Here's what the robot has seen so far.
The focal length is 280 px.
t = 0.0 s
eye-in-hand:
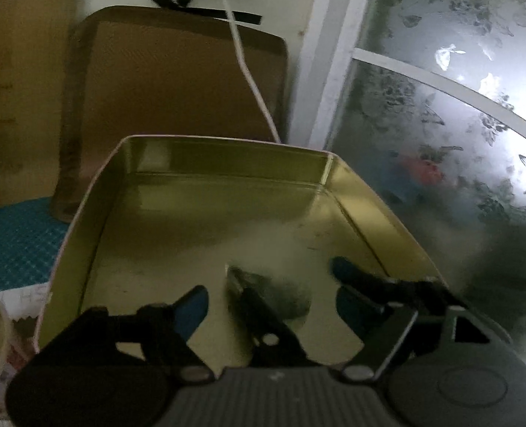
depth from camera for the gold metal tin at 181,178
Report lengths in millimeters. 348 millimeters
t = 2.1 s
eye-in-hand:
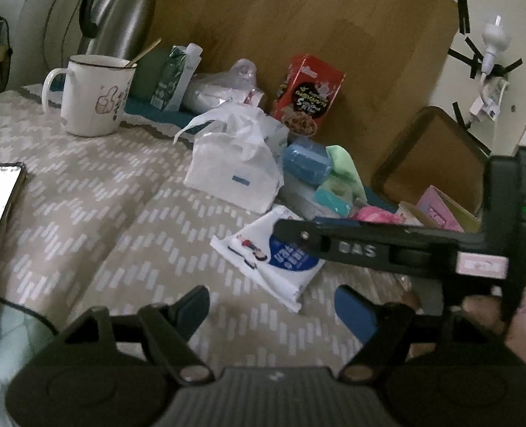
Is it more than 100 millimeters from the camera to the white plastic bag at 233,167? Yes
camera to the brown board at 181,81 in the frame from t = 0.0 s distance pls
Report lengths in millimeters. 339 millimeters
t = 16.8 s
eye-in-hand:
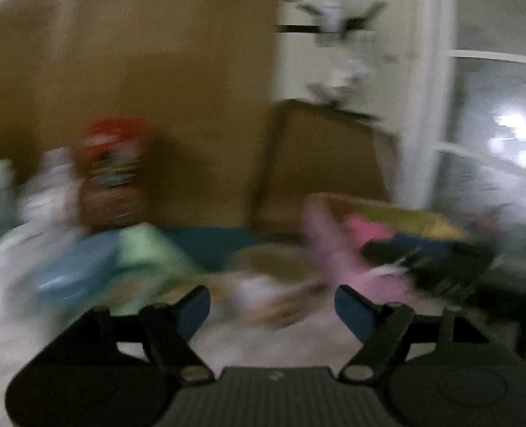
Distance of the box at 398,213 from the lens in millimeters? 515 millimeters
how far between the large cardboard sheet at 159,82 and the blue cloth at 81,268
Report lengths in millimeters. 343 millimeters
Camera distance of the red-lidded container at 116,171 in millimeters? 334 millimeters
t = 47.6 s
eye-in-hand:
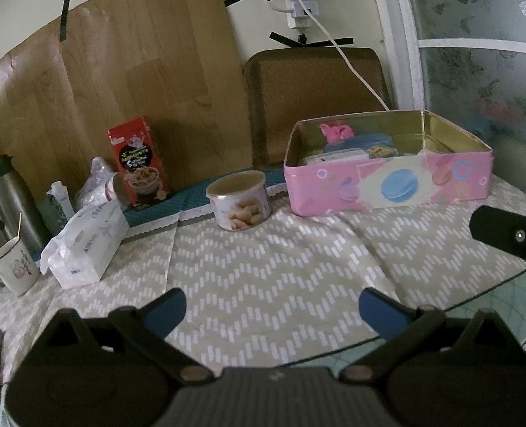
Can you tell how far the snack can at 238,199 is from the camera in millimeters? 339 millimeters
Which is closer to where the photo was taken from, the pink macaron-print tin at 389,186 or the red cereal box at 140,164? The pink macaron-print tin
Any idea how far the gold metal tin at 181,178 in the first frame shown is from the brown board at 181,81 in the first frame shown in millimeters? 136 millimeters
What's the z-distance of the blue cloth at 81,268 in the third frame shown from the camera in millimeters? 176 millimeters
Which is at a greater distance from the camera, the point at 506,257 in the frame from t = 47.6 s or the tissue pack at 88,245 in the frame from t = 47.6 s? The tissue pack at 88,245 in the frame from t = 47.6 s
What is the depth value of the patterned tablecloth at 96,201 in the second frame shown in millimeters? 170 millimeters
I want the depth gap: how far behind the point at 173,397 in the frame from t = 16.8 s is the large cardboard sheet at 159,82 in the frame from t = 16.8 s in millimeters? 352 millimeters
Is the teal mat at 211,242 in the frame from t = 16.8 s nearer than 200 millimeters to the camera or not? No
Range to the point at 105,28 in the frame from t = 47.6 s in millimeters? 437 millimeters
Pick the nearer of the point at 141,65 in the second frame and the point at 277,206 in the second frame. The point at 277,206 in the second frame
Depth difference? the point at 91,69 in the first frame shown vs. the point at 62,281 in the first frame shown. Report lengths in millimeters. 130 millimeters
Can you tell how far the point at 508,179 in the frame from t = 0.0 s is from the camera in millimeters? 248 millimeters
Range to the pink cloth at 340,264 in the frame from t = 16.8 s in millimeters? 287 millimeters
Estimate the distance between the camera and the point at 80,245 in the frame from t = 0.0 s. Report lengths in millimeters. 178 millimeters
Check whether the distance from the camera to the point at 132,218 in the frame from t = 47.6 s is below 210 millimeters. No
